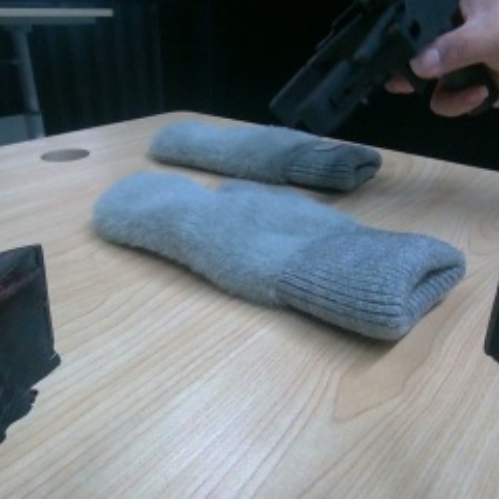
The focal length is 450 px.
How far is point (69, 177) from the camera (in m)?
0.414
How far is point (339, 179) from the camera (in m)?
0.368
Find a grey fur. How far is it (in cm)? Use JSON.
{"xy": [279, 250], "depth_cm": 23.4}
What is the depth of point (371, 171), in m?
0.393
